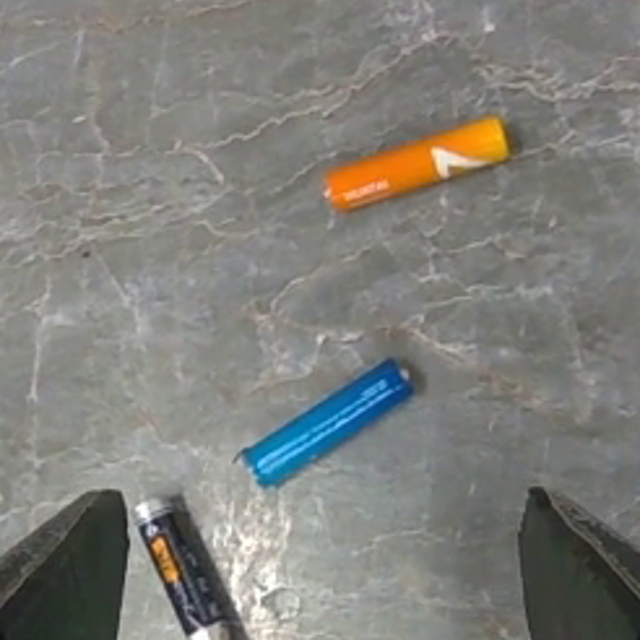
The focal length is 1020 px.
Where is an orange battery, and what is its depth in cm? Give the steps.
Pixel: (399, 170)
Opposite edges: (329, 194), (504, 136)
Apparent size = √((504 − 329)² + (194 − 136)²) = 184 px
Physical size ≈ 4.2 cm
Distance from the camera = focal length × physical size / apparent size = 1020 × 4.2 / 184 = 23.3 cm
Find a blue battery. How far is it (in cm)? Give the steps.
Pixel: (381, 388)
Opposite edges: (253, 472), (407, 374)
Apparent size = √((407 − 253)² + (472 − 374)²) = 183 px
Physical size ≈ 4.2 cm
Distance from the camera = focal length × physical size / apparent size = 1020 × 4.2 / 183 = 23.4 cm
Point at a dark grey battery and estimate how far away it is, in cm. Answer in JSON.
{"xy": [162, 521], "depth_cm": 24.2}
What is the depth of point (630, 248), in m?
0.230
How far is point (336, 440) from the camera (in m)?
0.236
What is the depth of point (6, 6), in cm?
27.7
